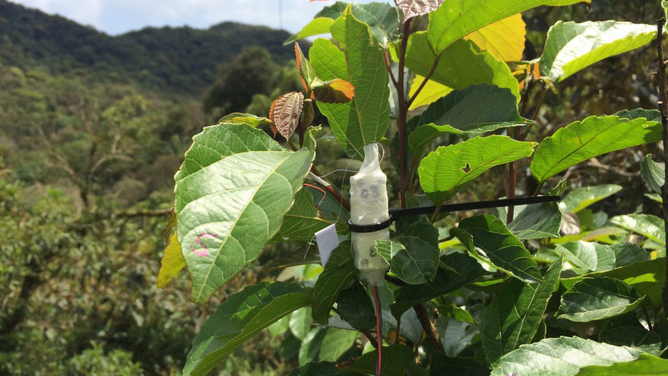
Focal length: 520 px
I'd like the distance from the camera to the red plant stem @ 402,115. ~41.3 cm.
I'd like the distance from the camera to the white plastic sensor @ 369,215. ~33.6 cm.
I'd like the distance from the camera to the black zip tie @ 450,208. ~36.5 cm.
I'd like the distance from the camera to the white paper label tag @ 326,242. ~33.9 cm.
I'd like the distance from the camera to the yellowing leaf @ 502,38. ~45.7 cm.
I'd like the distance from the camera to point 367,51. ~35.4 cm.
